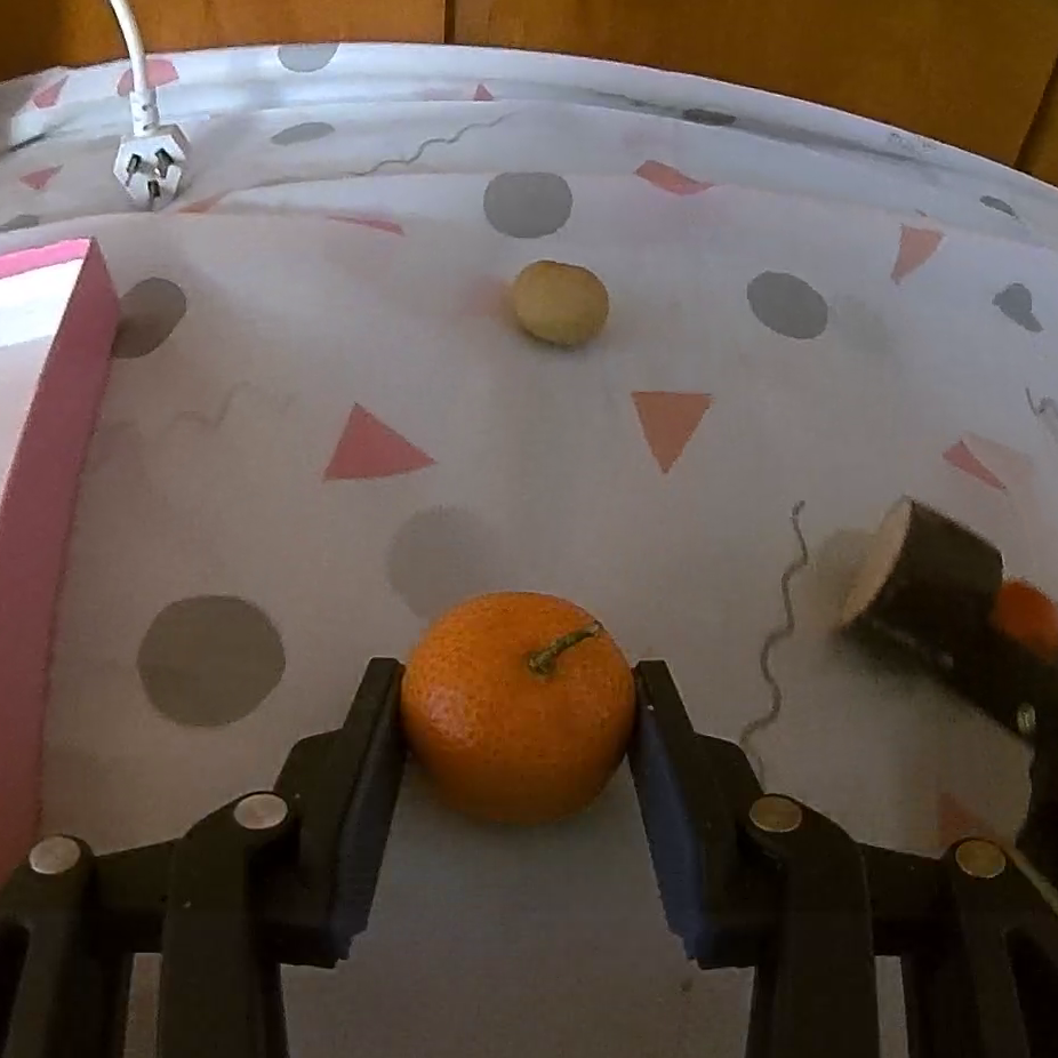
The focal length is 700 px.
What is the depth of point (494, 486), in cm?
16.4
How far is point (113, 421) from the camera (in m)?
0.164
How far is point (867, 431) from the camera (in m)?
0.197
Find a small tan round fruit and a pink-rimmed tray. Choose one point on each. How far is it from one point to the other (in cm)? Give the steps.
Small tan round fruit: pixel (561, 305), depth: about 19.2 cm
Pink-rimmed tray: pixel (35, 543), depth: about 12.0 cm
Gap across the image: about 12.8 cm
Depth gap = 19.2 - 12.0 = 7.2 cm
Total distance = sqrt(gap across the image^2 + depth gap^2) = sqrt(12.8^2 + 7.2^2) = 14.7 cm
